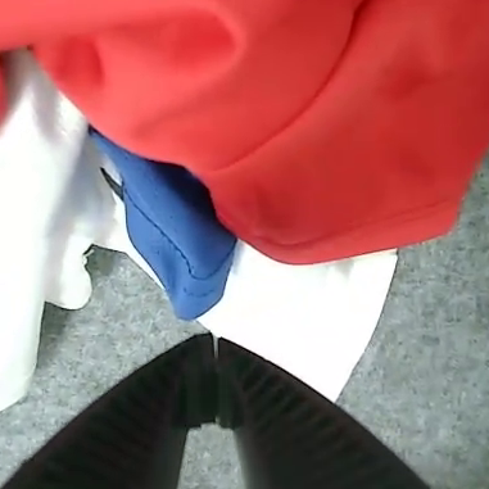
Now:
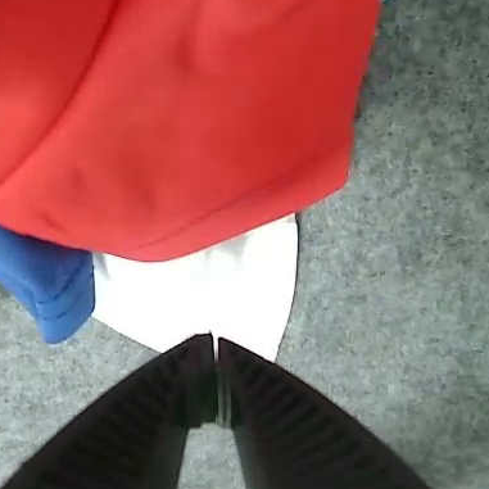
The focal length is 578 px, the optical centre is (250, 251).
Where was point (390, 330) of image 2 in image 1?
[454, 375]
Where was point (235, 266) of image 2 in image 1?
[342, 285]
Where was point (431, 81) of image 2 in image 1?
out of view
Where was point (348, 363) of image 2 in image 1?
[408, 400]
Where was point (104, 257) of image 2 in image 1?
[244, 252]
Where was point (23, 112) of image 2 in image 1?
[285, 102]
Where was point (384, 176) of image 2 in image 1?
[480, 231]
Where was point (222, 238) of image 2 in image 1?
[347, 254]
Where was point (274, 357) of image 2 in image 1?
[343, 380]
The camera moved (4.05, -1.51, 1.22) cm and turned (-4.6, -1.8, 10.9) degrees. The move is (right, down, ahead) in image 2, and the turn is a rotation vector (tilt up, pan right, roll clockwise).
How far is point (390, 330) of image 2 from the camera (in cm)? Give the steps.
In image 1: (454, 375)
Lens distortion: small
With the camera's turn undone = (454, 375) rotated by (4.6, 1.8, -10.9) degrees = (488, 286)
Disparity in x = 488 - 390 = 98 px
Pixels from centre = 488 - 250 = 238 px
Depth = (focal length · move right - pixels from centre · move ahead) / disparity = (578 · 4.05 - 238 · 1.22) / 98 = (2340.9 - 290.36) / 98 = 2050.54 / 98 = 20.9 cm
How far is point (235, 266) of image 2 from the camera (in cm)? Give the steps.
In image 1: (342, 285)
Lens distortion: small
With the camera's turn undone = (342, 285) rotated by (4.6, 1.8, -10.9) degrees = (361, 219)
Disparity in x = 361 - 235 = 126 px
Pixels from centre = 361 - 250 = 111 px
Depth = (focal length · move right - pixels from centre · move ahead) / disparity = (578 · 4.05 - 111 · 1.22) / 126 = (2340.9 - 135.42) / 126 = 2205.48 / 126 = 17.5 cm
